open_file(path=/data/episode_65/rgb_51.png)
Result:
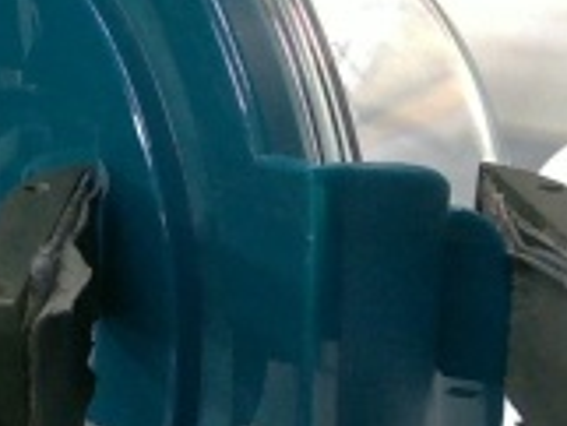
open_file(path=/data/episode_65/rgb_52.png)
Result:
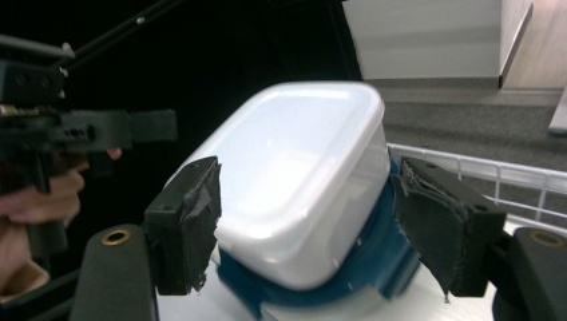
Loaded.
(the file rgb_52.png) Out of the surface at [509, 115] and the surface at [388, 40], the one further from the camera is the surface at [388, 40].
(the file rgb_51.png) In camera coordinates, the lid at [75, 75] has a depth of 4.0 in.
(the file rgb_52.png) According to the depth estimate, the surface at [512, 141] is 48.7 in from the camera.
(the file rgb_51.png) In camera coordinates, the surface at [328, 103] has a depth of 3.2 in.
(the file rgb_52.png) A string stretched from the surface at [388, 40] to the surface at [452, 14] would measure 13.6 in.
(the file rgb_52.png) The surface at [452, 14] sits 54.0 in from the camera.
